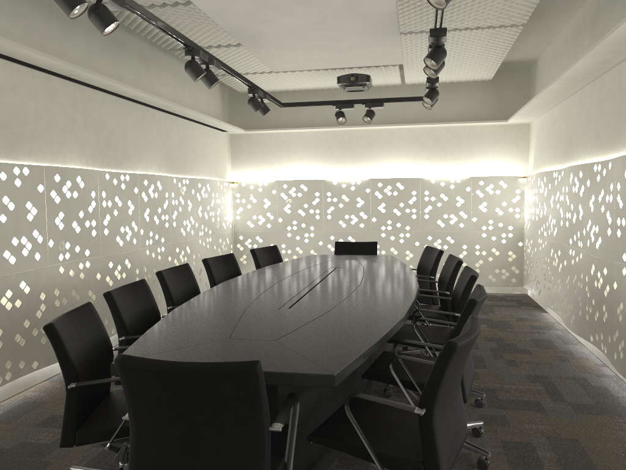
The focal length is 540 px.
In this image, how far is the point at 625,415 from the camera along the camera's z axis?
9.53 ft

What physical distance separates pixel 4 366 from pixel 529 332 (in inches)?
156

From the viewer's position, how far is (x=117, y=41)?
14.6 feet

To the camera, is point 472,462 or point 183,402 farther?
point 472,462

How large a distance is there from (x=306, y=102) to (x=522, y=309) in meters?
3.06

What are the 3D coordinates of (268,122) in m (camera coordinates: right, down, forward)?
(-0.58, -1.45, 6.99)

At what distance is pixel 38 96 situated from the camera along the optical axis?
3.53m

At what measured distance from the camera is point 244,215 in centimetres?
698

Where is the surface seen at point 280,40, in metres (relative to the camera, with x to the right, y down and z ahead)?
(-0.20, -1.20, 3.34)

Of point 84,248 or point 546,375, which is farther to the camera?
point 84,248

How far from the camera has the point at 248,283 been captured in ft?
11.1

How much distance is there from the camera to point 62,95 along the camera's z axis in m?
3.76

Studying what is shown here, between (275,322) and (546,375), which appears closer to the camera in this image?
(275,322)

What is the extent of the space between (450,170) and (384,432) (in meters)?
5.17

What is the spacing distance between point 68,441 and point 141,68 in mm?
3718

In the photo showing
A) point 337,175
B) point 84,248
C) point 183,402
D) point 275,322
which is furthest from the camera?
point 337,175

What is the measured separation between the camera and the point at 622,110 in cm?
346

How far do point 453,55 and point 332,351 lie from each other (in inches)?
158

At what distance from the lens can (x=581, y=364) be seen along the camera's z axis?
3.78m

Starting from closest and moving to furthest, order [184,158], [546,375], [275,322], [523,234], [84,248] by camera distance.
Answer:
[275,322], [546,375], [84,248], [184,158], [523,234]

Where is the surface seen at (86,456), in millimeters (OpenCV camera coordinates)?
(-1050, 1024, 2513)

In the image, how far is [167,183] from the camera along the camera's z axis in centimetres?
519

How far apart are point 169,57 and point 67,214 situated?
232 cm
